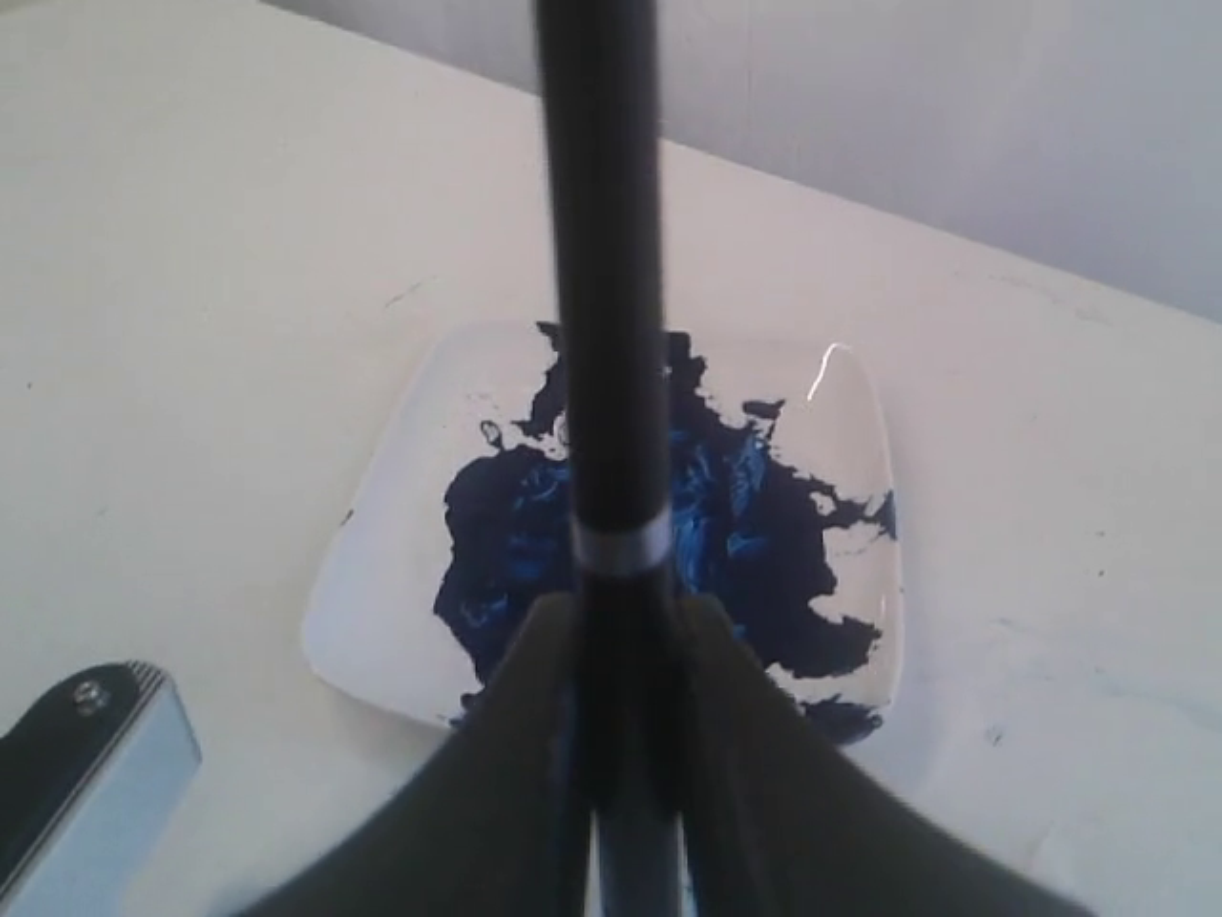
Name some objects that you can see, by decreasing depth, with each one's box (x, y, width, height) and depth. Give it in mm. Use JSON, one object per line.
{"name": "white square plate", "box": [302, 323, 599, 420], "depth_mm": 447}
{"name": "dark blue paint", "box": [433, 325, 462, 416], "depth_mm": 429}

